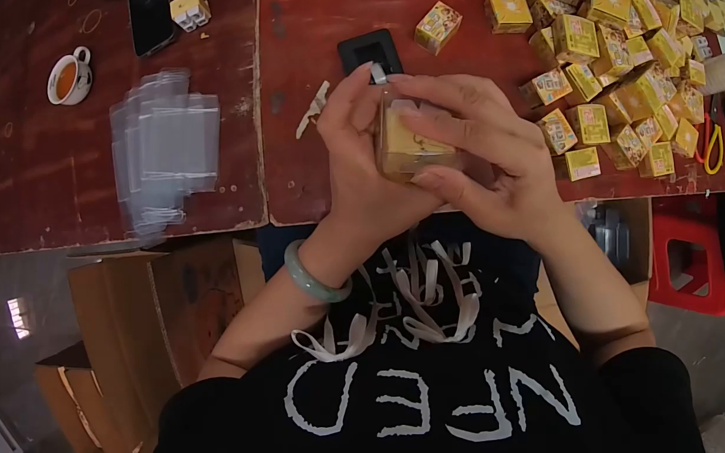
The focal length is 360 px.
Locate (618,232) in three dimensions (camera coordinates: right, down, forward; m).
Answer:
(0.758, 0.016, 0.872)

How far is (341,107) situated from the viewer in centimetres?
20.4

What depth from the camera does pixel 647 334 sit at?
26.2 centimetres

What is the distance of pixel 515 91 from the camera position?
1.335 ft

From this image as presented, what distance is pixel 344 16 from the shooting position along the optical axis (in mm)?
407

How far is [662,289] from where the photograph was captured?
837mm

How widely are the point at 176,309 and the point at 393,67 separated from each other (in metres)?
0.555

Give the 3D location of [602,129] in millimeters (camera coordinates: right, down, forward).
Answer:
(303, -124, 370)

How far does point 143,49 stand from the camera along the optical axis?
392 mm

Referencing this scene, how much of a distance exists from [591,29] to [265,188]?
0.449 m

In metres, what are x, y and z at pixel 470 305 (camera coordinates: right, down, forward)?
(0.091, 0.067, 0.289)

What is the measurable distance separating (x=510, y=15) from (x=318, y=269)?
0.374m

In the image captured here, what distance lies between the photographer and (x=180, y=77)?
1.318 feet

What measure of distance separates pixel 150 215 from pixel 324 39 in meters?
0.317

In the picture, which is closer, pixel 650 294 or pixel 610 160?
pixel 610 160

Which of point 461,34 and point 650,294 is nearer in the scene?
point 461,34

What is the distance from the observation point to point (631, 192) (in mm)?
405

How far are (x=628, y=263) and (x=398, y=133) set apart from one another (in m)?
0.978

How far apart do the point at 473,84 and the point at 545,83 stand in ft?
0.702

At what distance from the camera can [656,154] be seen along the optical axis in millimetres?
367
